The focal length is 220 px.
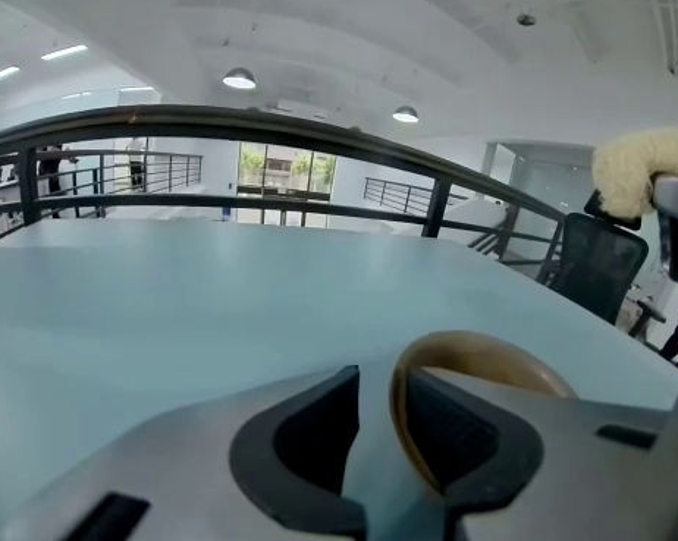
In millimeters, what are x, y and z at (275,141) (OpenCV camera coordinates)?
(-174, -329, 526)

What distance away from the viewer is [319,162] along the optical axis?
20.977 ft

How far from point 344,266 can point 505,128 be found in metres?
4.518

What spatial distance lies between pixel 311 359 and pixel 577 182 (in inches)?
226.08

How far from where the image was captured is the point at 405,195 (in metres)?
5.531

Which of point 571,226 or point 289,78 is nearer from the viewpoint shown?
point 571,226

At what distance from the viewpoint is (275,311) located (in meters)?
0.246

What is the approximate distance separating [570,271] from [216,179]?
319.54 inches

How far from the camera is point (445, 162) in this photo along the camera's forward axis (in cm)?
67.9

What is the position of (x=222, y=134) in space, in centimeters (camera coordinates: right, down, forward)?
(-30.0, -32.9, 48.1)

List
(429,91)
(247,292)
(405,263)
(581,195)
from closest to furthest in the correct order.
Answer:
1. (247,292)
2. (405,263)
3. (581,195)
4. (429,91)

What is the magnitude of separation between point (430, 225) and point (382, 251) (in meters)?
0.440

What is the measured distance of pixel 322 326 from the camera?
0.768ft

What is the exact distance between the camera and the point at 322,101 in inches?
202.39

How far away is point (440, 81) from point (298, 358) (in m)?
5.547

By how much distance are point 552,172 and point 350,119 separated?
210.98 inches

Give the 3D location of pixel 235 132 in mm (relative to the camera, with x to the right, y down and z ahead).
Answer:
(-267, -334, 487)

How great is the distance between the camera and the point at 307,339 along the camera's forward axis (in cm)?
21.3

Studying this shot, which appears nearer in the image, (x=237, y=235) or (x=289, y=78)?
(x=237, y=235)

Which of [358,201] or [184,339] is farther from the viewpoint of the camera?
[358,201]

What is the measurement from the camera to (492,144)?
10.786ft

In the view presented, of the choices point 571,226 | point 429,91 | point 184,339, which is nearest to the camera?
point 184,339

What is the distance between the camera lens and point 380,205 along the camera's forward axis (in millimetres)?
6311
